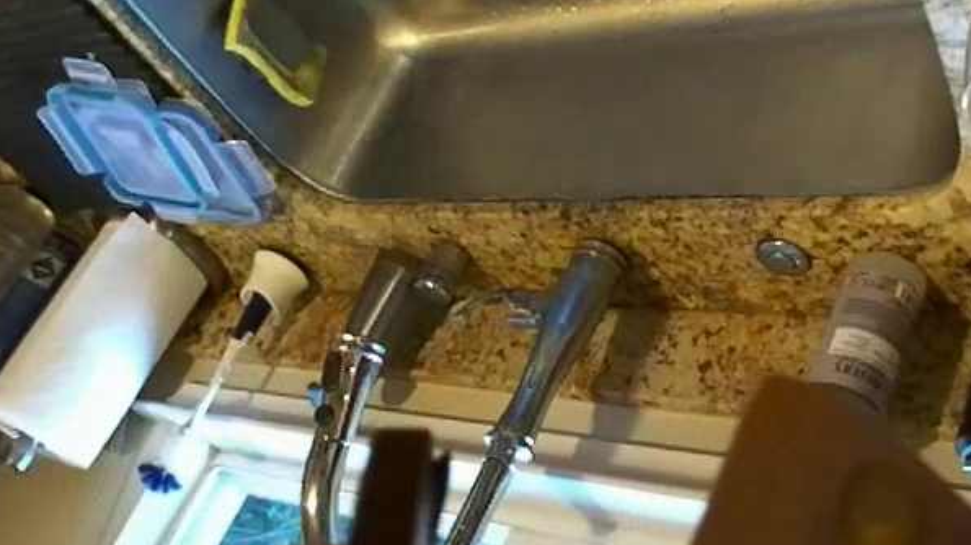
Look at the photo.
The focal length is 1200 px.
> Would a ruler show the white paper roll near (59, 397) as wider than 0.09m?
Yes
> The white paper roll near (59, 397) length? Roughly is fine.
0.3m
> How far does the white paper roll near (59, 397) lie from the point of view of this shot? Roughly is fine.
1.4m
